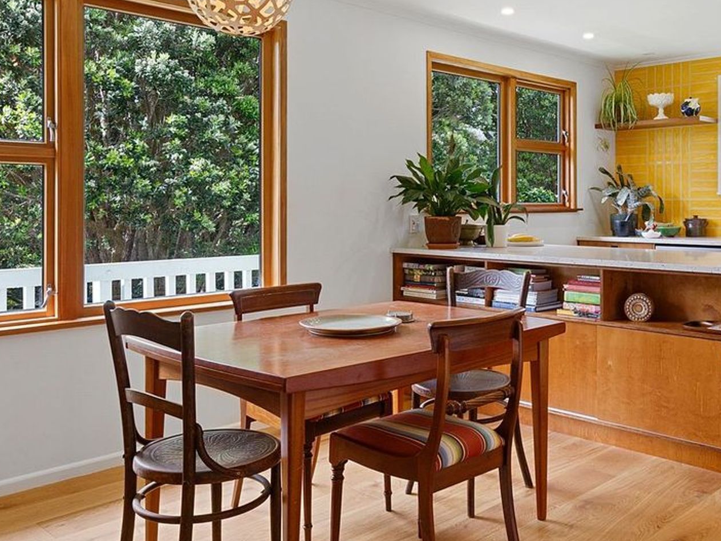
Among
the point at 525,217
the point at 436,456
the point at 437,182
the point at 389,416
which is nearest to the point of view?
the point at 436,456

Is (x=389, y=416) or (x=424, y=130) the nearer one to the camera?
(x=389, y=416)

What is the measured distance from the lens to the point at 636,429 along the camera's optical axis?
3611 millimetres

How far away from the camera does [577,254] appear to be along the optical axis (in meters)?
4.00

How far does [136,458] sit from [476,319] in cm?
105

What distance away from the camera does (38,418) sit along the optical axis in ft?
11.0

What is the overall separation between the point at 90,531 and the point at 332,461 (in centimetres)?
107

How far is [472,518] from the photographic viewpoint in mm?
2979

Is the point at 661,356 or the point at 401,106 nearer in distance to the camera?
the point at 661,356

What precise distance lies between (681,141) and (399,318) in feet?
14.1

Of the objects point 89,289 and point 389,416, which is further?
point 89,289

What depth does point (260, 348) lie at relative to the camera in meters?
2.37

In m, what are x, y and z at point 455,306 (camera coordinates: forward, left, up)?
(3.84, -0.48, -0.17)

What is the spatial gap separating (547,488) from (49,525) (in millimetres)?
1908

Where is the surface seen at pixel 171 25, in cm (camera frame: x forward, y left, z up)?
(376, 91, 120)

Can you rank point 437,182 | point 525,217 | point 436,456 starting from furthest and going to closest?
point 525,217 → point 437,182 → point 436,456

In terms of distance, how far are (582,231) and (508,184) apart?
111 centimetres

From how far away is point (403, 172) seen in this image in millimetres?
4753

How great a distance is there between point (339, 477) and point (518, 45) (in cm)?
388

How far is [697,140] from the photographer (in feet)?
19.4

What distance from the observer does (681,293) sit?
361 centimetres

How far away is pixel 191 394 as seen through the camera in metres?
2.05

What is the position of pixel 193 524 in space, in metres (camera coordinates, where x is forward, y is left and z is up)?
(2.19, 0.44, -0.67)
